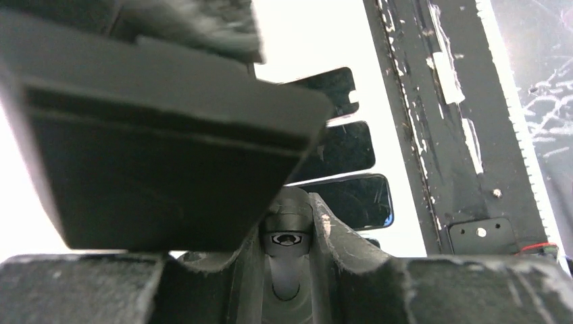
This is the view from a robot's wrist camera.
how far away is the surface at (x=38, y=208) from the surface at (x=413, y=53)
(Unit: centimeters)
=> approx. 76.0 centimeters
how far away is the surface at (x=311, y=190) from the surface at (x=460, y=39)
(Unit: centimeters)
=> approx. 28.1 centimeters
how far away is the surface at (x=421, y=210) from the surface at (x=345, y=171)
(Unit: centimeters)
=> approx. 11.3 centimeters
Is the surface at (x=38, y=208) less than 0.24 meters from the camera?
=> nope
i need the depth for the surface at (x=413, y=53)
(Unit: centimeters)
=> approx. 39.6 centimeters
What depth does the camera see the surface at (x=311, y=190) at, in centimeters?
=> approx. 42.2 centimeters
